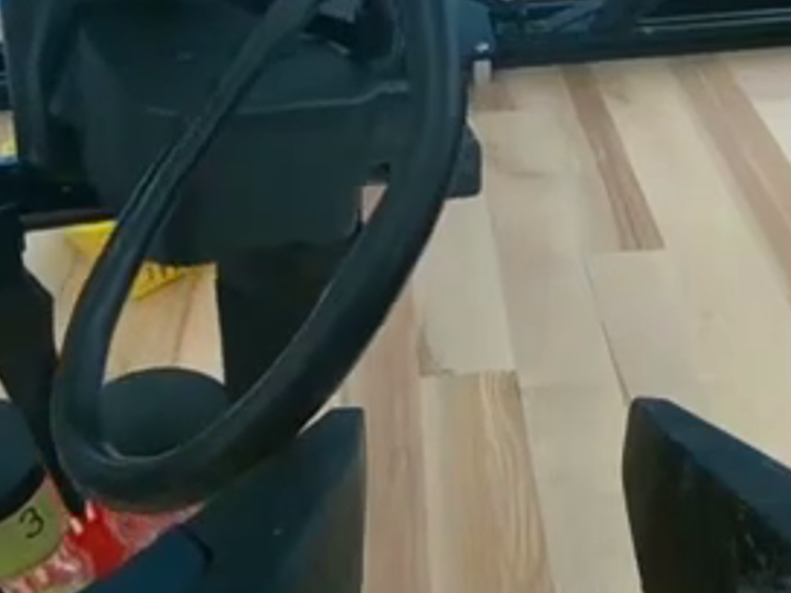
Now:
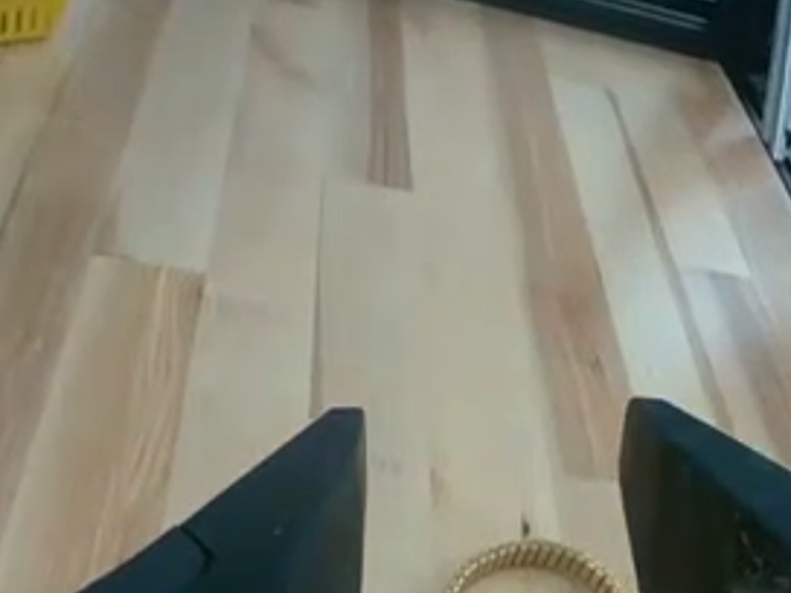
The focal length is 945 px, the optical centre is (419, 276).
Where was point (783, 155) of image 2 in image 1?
out of view
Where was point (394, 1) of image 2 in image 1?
[589, 80]
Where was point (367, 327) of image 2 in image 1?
[666, 379]
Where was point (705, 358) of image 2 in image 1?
out of view
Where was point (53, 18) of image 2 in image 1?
hidden
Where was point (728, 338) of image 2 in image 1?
out of view
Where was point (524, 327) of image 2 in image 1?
out of view
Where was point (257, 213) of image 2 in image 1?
[539, 305]
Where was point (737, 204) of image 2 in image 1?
out of view
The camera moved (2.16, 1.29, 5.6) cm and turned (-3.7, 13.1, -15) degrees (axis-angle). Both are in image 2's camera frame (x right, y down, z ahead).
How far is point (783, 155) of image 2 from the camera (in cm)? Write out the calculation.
Same point in image 1: out of view, so can't triangulate
Depth by eye ≈ 57.5 cm
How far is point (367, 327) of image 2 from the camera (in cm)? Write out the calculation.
Same point in image 1: (666, 379)
Lens distortion: small
With the camera's turn undone = (666, 379) rotated by (3.7, -13.1, 15) degrees = (420, 346)
Shift in x = 420 - 367 = 53 px
Pixels from centre = 420 - 419 = 1 px
Depth = (focal length * move right - pixels from centre * move ahead) / shift = (945 * 2.16 - 1 * 5.6) / 53 = (2041.2 - 5.6) / 53 = 2035.6 / 53 = 38.4 cm
